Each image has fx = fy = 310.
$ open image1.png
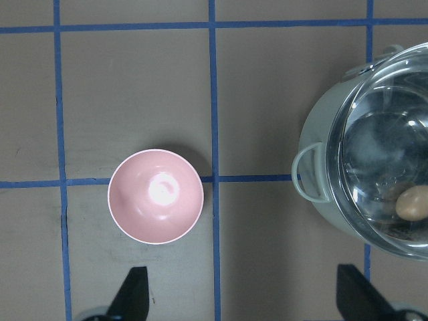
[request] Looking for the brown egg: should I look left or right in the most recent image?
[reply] right
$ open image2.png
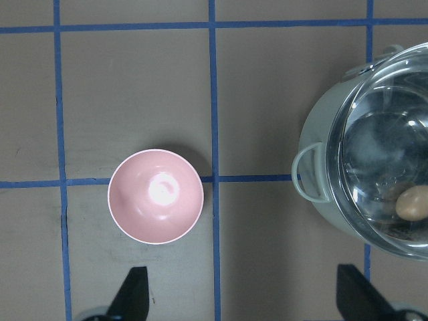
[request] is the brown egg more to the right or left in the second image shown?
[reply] right
